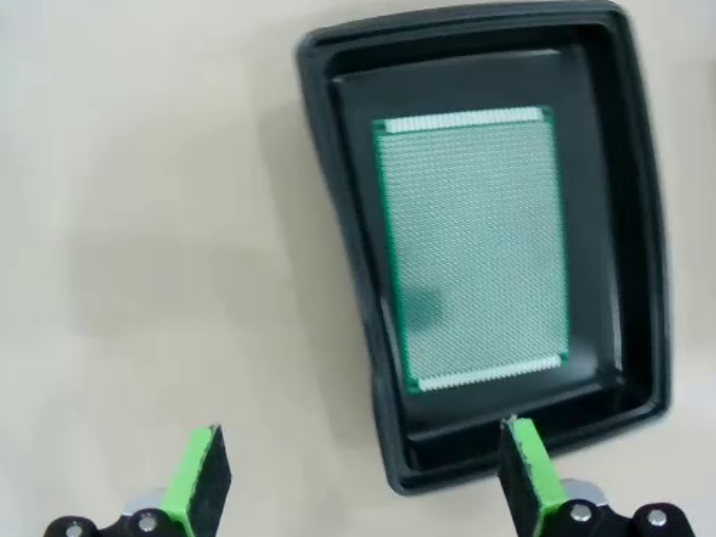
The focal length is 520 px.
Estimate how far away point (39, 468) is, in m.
0.224
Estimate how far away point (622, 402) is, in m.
0.223
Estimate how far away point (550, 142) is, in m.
0.216
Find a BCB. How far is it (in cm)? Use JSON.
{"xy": [474, 247], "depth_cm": 22.2}
